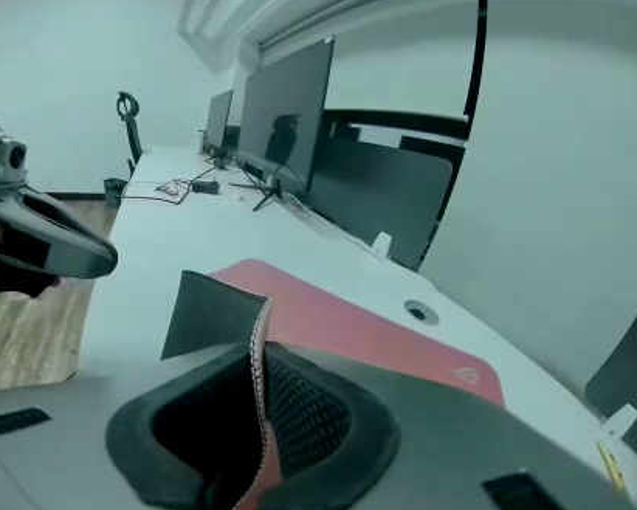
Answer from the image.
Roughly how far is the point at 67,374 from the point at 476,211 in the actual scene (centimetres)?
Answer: Just about 159.7 centimetres.
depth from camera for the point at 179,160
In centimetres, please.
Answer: 116.3 centimetres from the camera.
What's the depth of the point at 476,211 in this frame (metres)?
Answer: Maybe 0.650 metres.
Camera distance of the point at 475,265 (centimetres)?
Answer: Its depth is about 66.6 centimetres.
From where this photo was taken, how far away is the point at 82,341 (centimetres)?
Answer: 15.9 centimetres, roughly.
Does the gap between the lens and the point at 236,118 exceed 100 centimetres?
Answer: yes
